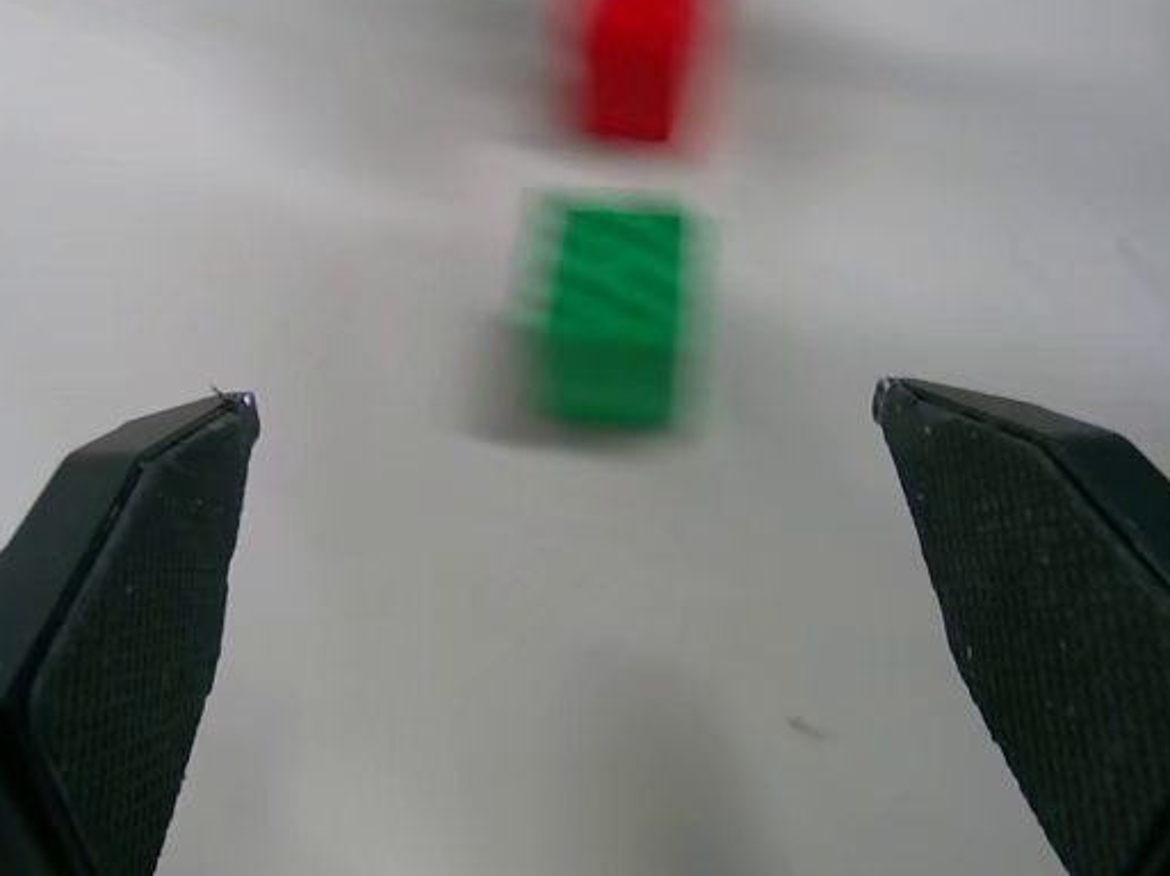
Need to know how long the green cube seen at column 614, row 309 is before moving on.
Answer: 4.4 cm.
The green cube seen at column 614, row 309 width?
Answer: 2.7 cm.
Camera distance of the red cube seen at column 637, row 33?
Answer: 19.3 cm.
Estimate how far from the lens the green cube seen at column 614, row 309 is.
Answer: 16.0 cm.
